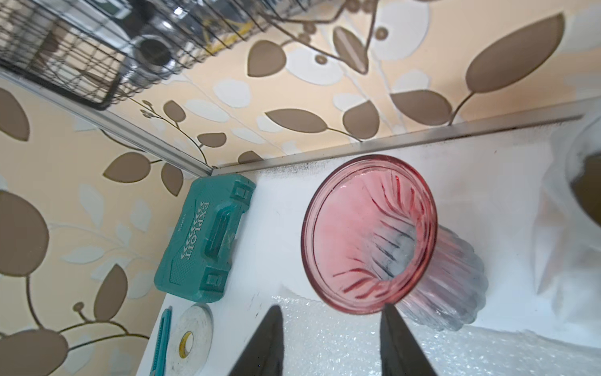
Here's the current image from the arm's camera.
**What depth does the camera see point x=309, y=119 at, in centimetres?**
48.0cm

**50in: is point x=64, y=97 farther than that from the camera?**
No

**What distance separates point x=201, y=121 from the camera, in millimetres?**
568mm

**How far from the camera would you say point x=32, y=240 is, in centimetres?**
56.7cm

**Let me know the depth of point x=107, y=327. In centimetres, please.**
65.7cm

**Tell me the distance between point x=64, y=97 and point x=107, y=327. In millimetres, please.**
467mm

